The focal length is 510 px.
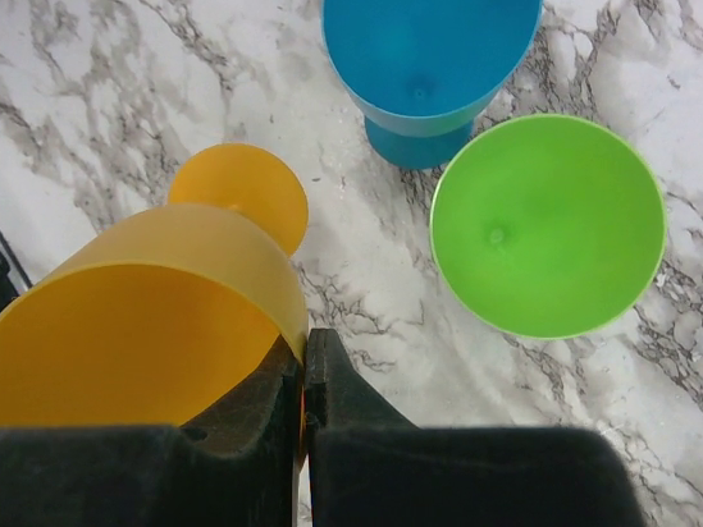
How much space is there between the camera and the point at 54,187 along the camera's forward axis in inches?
15.44

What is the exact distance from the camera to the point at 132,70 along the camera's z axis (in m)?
0.380

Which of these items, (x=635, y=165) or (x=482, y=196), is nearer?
(x=635, y=165)

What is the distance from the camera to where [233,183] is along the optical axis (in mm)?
258

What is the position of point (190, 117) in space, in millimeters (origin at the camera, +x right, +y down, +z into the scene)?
(-121, -110, 375)

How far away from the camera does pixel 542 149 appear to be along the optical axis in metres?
0.207

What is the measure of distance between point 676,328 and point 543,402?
9.9cm

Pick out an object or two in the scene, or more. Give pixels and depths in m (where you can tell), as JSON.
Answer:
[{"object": "table", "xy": [176, 79], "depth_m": 0.376}, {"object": "orange wine glass", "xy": [137, 335]}, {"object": "blue glass", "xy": [432, 41]}]

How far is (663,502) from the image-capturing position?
0.342 metres

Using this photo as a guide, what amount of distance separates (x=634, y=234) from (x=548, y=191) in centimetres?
5.0

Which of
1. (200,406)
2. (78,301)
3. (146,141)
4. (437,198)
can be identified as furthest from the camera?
(146,141)

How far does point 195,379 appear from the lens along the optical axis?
0.171m

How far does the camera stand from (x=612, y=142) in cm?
18.6

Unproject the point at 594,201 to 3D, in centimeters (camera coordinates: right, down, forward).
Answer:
(10.3, -2.6, 21.6)

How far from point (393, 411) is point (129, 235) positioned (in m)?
0.077

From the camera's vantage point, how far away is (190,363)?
17.2cm

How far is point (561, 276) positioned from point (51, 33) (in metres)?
0.412

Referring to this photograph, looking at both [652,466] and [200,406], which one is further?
[652,466]
